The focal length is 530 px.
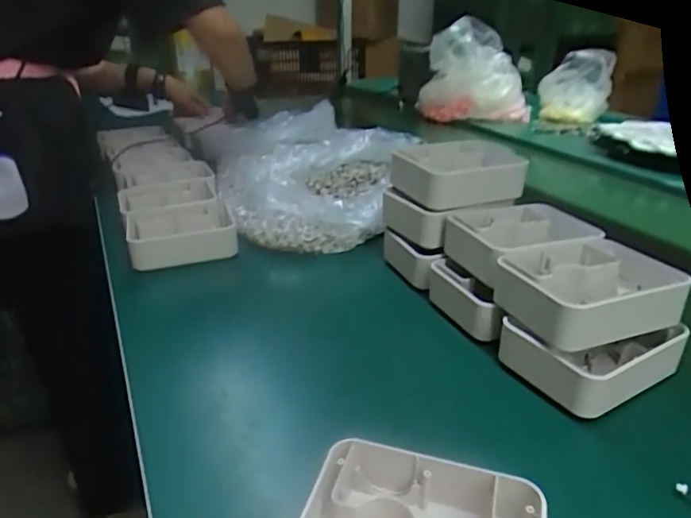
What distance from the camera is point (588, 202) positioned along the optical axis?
1026 mm

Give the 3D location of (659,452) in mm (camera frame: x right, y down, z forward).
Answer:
(218, 134, 369)

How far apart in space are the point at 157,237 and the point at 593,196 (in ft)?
2.687

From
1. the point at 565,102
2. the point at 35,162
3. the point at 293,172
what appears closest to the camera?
the point at 293,172

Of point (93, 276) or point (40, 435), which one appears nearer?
point (93, 276)

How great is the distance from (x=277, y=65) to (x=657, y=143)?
5.425ft

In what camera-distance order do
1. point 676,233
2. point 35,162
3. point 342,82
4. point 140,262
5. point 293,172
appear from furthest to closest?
point 342,82 → point 676,233 → point 35,162 → point 293,172 → point 140,262

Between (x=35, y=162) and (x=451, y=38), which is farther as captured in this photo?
(x=451, y=38)

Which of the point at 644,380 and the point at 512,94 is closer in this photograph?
the point at 644,380

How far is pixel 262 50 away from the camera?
84.74 inches

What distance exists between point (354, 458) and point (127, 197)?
1.754ft

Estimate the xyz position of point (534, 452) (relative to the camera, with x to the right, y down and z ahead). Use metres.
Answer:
(0.151, 0.154, 0.424)

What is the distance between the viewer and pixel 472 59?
1201mm

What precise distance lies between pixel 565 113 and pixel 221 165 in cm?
85.0

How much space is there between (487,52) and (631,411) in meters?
1.004

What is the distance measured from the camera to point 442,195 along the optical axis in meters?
0.543

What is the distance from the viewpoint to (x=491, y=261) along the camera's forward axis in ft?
1.503

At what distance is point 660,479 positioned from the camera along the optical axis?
34.9cm

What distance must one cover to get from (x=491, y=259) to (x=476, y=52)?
86.8 centimetres

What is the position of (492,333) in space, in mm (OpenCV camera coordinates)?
(131, 66, 474)

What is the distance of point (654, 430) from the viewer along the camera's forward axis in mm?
388

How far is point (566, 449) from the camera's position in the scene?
0.395 metres

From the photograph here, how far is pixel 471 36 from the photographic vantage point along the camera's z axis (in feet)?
3.856
